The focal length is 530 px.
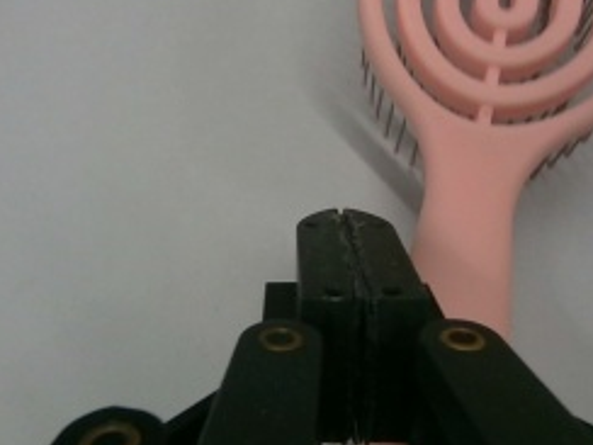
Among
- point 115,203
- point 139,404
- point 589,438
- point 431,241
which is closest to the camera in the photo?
point 589,438

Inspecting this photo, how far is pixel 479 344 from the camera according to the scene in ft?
0.229

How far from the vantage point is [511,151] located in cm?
11.6

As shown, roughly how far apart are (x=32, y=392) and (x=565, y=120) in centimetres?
14.3

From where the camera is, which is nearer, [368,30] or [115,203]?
[368,30]

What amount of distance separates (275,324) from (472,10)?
0.310 feet

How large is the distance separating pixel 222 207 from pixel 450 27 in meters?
0.075

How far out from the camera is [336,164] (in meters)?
0.150

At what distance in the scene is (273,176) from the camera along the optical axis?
0.494 feet

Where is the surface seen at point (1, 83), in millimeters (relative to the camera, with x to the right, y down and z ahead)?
(-98, -46, 174)

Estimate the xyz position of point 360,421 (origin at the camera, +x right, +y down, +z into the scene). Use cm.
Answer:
(1.0, 3.0, 7.9)

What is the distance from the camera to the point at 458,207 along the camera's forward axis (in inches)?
4.37

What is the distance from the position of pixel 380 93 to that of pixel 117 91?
83 millimetres

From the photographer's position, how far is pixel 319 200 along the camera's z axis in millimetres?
146

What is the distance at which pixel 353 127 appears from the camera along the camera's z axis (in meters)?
0.155

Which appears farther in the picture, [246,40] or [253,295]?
[246,40]

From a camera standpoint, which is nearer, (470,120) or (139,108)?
(470,120)

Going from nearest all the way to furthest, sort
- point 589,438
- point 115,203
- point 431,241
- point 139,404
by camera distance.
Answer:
point 589,438
point 431,241
point 139,404
point 115,203

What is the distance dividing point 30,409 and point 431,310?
0.107 m

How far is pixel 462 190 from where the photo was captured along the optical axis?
0.112 meters

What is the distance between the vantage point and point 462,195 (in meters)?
0.112

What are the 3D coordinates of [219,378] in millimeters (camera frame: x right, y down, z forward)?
(-19, 38, 129)
